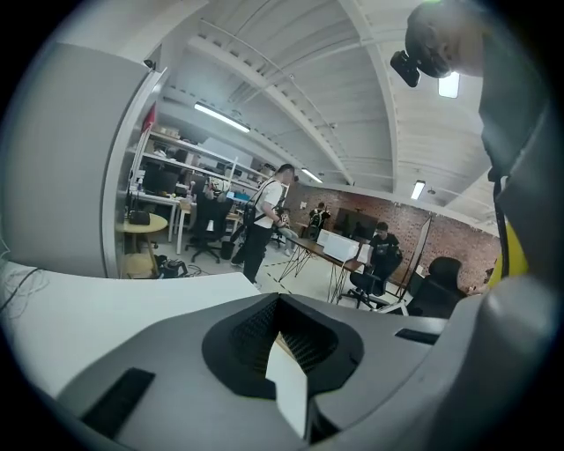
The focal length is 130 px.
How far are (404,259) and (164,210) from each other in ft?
20.533

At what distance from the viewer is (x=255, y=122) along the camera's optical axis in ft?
8.428

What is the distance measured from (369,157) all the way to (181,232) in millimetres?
3923

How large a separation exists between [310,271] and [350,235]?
1.922 metres

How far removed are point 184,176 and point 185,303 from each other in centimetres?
297.8

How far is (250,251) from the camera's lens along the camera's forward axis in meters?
1.542

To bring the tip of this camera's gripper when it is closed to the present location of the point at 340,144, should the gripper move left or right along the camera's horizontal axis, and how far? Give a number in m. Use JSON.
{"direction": "right", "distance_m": 1.253}

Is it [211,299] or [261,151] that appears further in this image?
[261,151]

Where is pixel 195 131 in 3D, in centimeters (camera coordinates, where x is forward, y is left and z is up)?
(259.0, 219.4, 236.8)

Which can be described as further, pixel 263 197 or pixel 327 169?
pixel 327 169

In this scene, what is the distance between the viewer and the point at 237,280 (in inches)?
22.66

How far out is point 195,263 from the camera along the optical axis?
1644 mm

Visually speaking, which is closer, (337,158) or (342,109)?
(342,109)

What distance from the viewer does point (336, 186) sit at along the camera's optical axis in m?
4.481

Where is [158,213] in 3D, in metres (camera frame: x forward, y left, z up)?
(2.103, 2.495, 0.240)

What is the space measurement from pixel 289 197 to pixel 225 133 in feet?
11.300

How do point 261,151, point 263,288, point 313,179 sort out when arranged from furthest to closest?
point 313,179 > point 261,151 > point 263,288

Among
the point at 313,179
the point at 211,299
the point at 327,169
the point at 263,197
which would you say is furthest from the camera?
the point at 313,179

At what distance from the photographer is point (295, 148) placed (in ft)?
11.104

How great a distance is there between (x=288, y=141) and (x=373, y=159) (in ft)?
6.947

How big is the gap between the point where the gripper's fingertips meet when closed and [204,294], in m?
0.479

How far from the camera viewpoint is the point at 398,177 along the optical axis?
104.41 inches

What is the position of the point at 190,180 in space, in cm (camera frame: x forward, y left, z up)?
(197.5, 158.2, 78.6)

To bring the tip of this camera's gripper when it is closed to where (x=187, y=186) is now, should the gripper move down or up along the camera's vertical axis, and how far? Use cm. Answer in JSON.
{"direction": "up", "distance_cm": 78.4}

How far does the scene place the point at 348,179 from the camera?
3896 millimetres

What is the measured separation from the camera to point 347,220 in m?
3.801

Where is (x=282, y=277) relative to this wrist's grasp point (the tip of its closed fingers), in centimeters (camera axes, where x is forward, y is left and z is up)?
(198.1, 0.8, -80.4)
